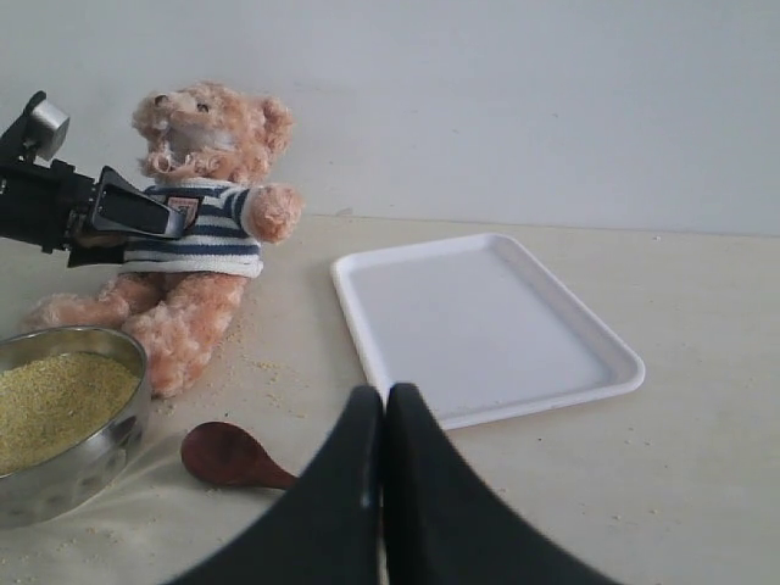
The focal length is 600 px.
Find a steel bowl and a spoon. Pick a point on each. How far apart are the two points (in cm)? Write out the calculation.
Steel bowl: at (39, 492), depth ≈ 31.1 cm
Spoon: at (223, 456), depth ≈ 37.5 cm
Difference across the image ≈ 7.7 cm
Depth difference = 37.5 − 31.1 = 6.4 cm
Straight-line distance = √(difference across the image² + depth difference²) = √(7.7² + 6.4²) = 10.0 cm
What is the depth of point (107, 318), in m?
0.437
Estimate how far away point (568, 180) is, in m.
0.647
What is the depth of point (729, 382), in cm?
43.6
